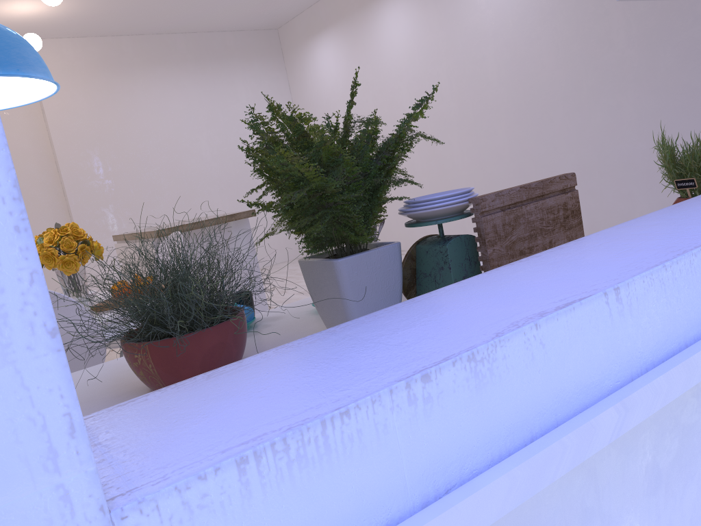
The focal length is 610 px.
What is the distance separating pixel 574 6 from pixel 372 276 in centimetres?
406

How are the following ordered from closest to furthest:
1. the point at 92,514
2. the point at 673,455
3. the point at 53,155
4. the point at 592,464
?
1. the point at 92,514
2. the point at 592,464
3. the point at 673,455
4. the point at 53,155

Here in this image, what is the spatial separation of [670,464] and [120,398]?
0.96m

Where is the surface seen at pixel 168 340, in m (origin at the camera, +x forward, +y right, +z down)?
(1.06, -0.32, 0.13)

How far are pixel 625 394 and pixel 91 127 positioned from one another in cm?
698

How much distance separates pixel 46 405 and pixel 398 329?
0.30 m

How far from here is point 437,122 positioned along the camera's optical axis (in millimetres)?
5843

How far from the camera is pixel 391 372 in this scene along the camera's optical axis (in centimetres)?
42

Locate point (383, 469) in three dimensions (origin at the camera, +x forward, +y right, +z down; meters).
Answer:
(0.39, 0.02, 0.13)

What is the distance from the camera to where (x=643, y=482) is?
0.92 metres

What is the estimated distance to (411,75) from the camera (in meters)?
5.99

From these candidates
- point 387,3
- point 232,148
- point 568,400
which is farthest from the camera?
point 232,148

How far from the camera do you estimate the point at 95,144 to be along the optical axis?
21.7ft

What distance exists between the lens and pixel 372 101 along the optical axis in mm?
6571

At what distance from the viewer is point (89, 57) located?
656cm

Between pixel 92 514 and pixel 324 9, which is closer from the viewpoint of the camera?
pixel 92 514

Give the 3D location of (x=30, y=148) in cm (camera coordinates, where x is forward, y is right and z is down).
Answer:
(638, -337, -120)

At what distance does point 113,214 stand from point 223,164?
56.9 inches

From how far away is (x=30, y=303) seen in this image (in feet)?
0.91

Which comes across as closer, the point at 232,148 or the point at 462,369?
the point at 462,369

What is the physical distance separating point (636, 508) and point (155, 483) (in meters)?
0.83

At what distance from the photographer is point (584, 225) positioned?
479cm

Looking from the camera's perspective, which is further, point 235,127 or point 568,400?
point 235,127
